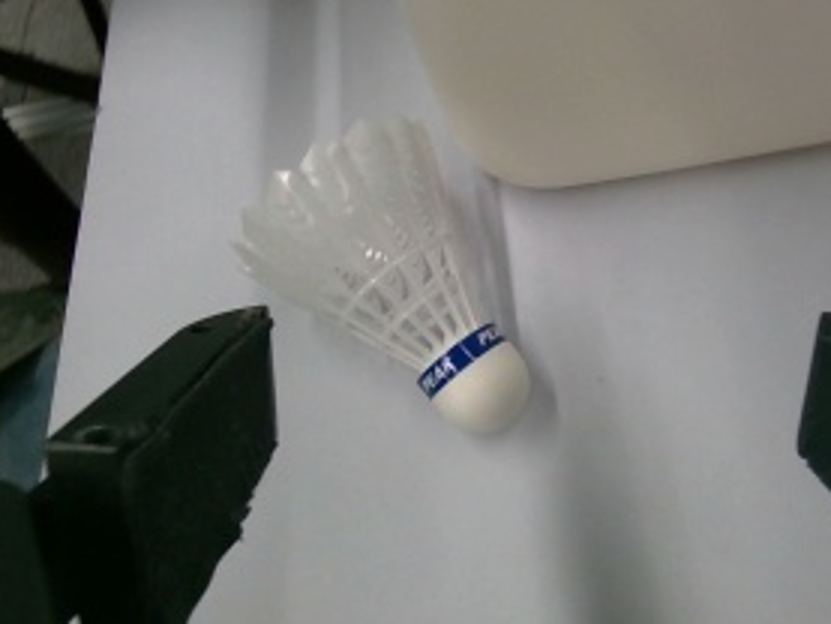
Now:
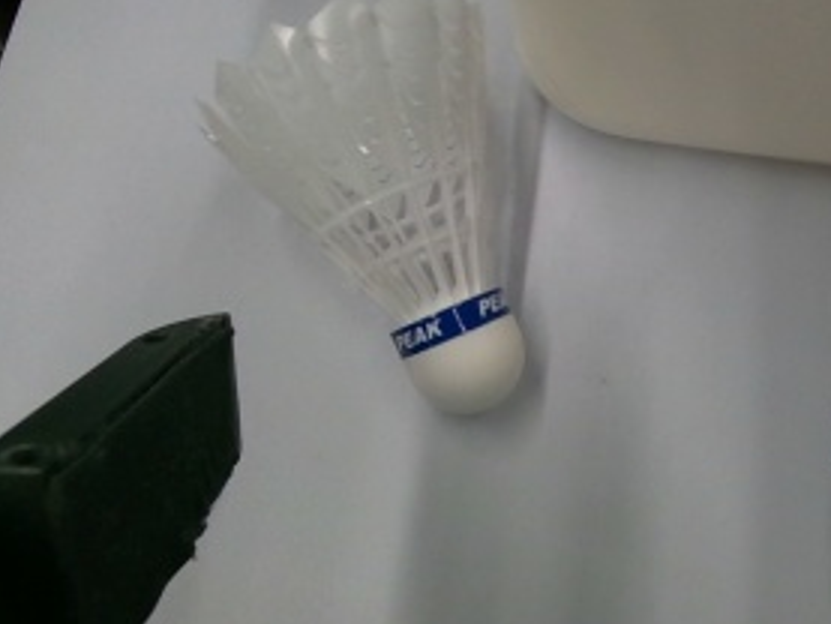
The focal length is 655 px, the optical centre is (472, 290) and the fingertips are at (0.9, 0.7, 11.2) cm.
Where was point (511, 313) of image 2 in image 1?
[508, 341]
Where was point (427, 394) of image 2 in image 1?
[456, 423]
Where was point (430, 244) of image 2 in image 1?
[428, 301]
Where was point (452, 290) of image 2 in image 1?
[454, 332]
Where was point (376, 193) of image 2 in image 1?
[377, 272]
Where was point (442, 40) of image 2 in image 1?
[398, 151]
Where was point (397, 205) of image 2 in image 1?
[396, 277]
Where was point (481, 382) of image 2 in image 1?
[497, 401]
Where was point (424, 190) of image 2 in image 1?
[413, 261]
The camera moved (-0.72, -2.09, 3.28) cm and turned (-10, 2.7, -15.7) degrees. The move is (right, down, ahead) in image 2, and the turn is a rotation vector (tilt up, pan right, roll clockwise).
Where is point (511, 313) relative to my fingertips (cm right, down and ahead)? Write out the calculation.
In image 1: (508, 341)
Lens distortion: small
Without the rotation = (508, 341) rotated by (10, -2.7, 15.7) degrees = (478, 231)
Parallax in y = 231 − 313 = -82 px
Pixels from centre = 231 − 290 = -59 px
Depth = (focal length × move down − pixels from centre × move ahead) ÷ parallax = (655 × (-2.09) − (-59) × 3.28) ÷ (-82) = (-1368.95 − (-193.52)) ÷ (-82) = -1175.43 ÷ (-82) = 14.3 cm
Right of the camera = (x − centre x) × depth ÷ focal length = (511 − 472) × 14.3 ÷ 655 = 0.9 cm
Down from the camera = (y − centre y) × depth ÷ focal length = (313 − 290) × 14.3 ÷ 655 = 0.5 cm
From the fingertips = (right, down, depth) − fingertips = (0.9, 0.5, 14.3) − (0.9, 0.7, 11.2) = (0.0, -0.2, 3.1) cm
Between the fingers? no
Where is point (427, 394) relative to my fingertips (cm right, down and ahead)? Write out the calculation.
In image 1: (456, 423)
Lens distortion: small
Without the rotation = (456, 423) rotated by (10, -2.7, 15.7) degrees = (407, 295)
Parallax in y = 295 − 394 = -99 px
Pixels from centre = 295 − 290 = 5 px
Depth = (focal length × move down − pixels from centre × move ahead) ÷ parallax = (655 × (-2.09) − 5 × 3.28) ÷ (-99) = (-1368.95 − 16.4) ÷ (-99) = -1385.35 ÷ (-99) = 14.0 cm
Right of the camera = (x − centre x) × depth ÷ focal length = (427 − 472) × 14.0 ÷ 655 = -1.0 cm
Down from the camera = (y − centre y) × depth ÷ focal length = (394 − 290) × 14.0 ÷ 655 = 2.2 cm
From the fingertips = (right, down, depth) − fingertips = (-1.0, 2.2, 14.0) − (0.9, 0.7, 11.2) = (-1.9, 1.5, 2.8) cm
Between the fingers? no
